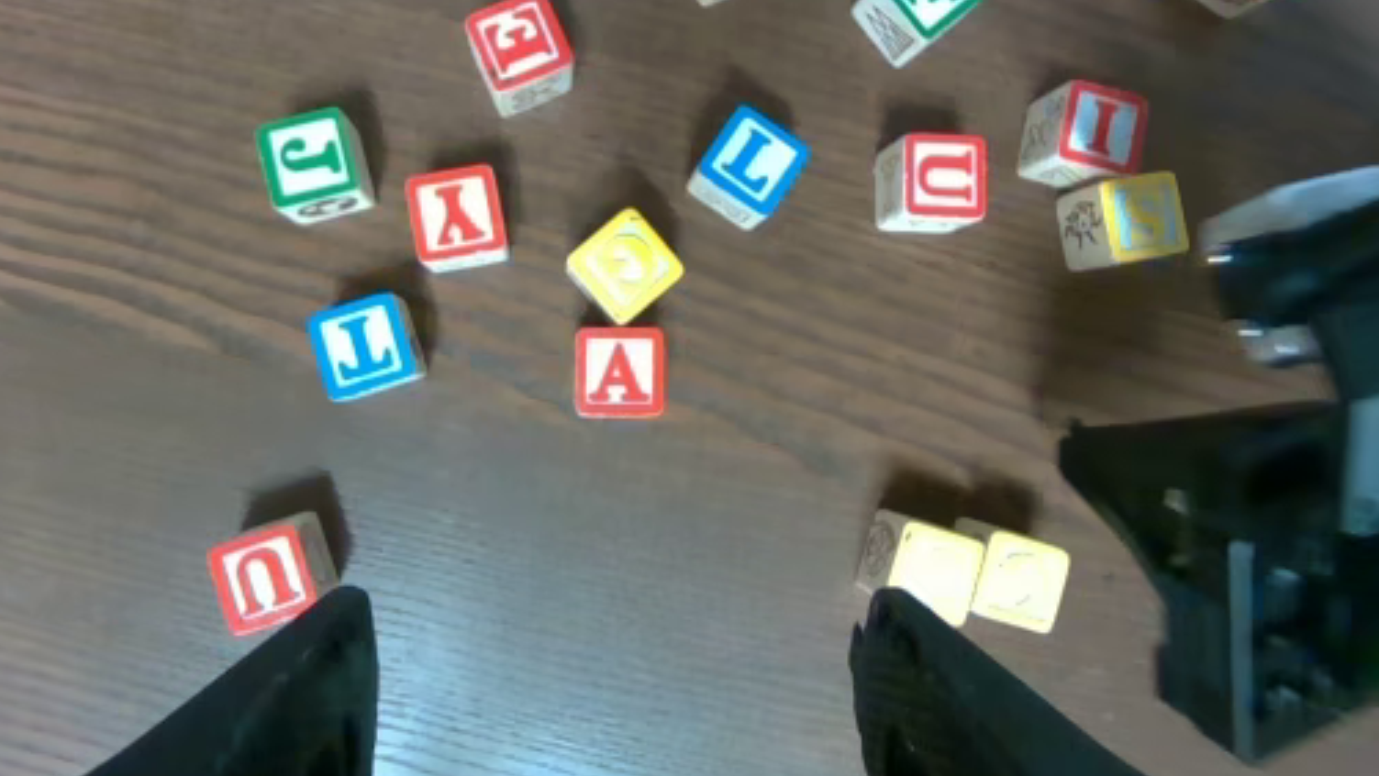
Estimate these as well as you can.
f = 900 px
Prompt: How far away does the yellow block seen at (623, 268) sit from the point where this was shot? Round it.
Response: Roughly 0.31 metres.

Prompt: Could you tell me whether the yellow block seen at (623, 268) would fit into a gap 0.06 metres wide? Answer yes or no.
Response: Yes

